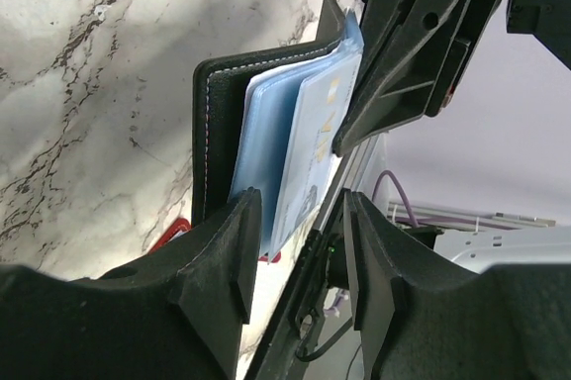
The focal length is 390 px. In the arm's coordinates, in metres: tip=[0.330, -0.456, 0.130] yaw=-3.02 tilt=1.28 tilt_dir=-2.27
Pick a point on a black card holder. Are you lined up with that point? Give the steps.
Black card holder: at (221, 78)
Going straight down, the gripper lands at: (276, 196)
Offset right in the image: about -0.035 m
Offset up in the image: about 0.045 m
Image right, in the arm's axes = (cos(yaw), sin(yaw)) = (cos(-3.02), sin(-3.02)) = (-0.993, -0.121)
Image up, in the arm's axes = (-sin(yaw), cos(yaw)) = (0.121, -0.993)
Move = offset right * image right + offset up * image up = -0.035 * (-0.993, -0.121) + 0.045 * (0.121, -0.993) = (0.040, -0.040) m
Goal = tip + move = (0.330, -0.456) + (0.040, -0.040) = (0.370, -0.496) m
Distance to move = sqrt(0.040^2 + (-0.040)^2) = 0.057 m
Lined up (within 0.02 m)? 0.057 >= 0.02, so no
